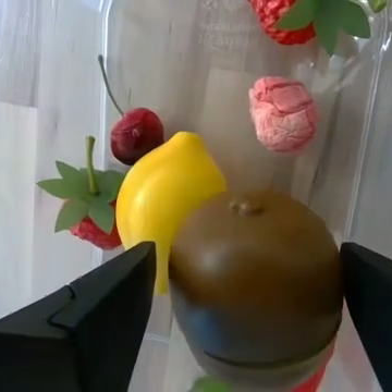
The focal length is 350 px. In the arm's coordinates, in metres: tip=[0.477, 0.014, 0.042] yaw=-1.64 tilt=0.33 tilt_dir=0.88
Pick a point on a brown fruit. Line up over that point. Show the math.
Brown fruit: pixel (253, 267)
Where the gripper would land: (256, 260)
Offset right in the picture ≈ 0.004 m
Offset up in the picture ≈ 0.006 m
Picture right, in the arm's axes = (cos(yaw), sin(yaw)) = (cos(-1.64), sin(-1.64)) = (-0.069, -0.998)
Picture up, in the arm's axes = (-sin(yaw), cos(yaw)) = (0.998, -0.069)
Move = offset right × picture right + offset up × picture up = 0.004 × (-0.069, -0.998) + 0.006 × (0.998, -0.069) = (0.006, -0.004) m
Goal = tip + move = (0.477, 0.014) + (0.006, -0.004) = (0.483, 0.010) m
Distance to move = √(0.006² + (-0.004)²) = 0.007 m
Lined up already (within 0.02 m)? 0.007 < 0.02, so yes
